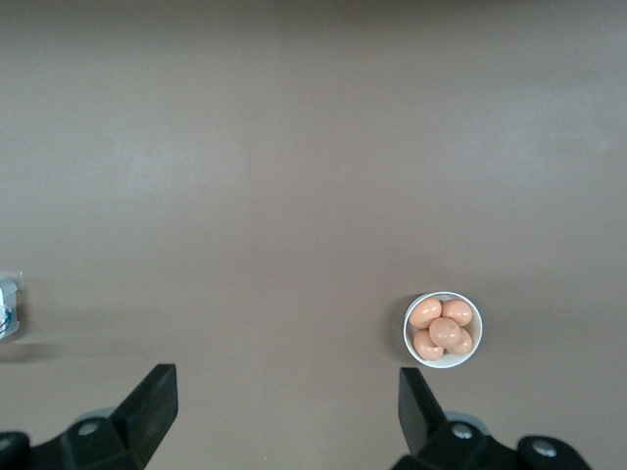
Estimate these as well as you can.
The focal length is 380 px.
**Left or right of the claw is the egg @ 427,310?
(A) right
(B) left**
(A) right

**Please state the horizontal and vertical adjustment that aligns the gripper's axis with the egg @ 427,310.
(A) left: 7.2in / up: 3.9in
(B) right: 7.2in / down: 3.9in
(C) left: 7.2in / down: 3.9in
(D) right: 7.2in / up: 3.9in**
(B) right: 7.2in / down: 3.9in

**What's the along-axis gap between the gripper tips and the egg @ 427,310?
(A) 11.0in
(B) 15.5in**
(B) 15.5in

